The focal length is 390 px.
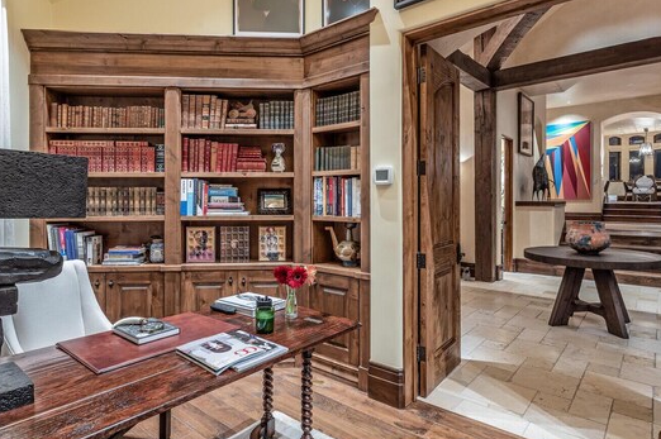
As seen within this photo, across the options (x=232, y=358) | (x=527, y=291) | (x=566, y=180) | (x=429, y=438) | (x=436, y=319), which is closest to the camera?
(x=232, y=358)

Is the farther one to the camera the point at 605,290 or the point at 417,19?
the point at 605,290

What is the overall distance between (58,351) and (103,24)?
114 inches

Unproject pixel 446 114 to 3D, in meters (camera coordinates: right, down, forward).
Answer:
(0.86, -0.79, 2.96)

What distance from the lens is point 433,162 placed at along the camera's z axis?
2726 mm

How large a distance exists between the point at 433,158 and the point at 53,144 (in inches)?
115

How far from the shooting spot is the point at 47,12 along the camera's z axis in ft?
10.1

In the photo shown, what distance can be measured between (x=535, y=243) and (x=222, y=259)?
579 cm

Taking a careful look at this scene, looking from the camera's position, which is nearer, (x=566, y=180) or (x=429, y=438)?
(x=429, y=438)

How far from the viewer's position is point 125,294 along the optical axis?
120 inches

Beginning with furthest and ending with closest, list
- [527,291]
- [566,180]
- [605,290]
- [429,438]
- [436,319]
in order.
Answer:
[566,180] → [527,291] → [605,290] → [436,319] → [429,438]

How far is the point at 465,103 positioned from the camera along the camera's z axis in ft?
22.8

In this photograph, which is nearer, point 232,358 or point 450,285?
point 232,358

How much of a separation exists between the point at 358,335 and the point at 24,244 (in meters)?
2.58

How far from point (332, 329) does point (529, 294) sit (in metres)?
4.67

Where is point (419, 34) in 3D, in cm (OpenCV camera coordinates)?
(56, -117, 246)

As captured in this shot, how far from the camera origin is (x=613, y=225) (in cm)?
877

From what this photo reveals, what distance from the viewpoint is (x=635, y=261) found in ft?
12.5

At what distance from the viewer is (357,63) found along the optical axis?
2.75 m

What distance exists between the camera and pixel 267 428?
2157mm

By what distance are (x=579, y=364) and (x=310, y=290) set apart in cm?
227

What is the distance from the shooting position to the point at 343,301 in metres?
2.92

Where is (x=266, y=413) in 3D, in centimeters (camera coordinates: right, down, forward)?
(-35, 103, 214)
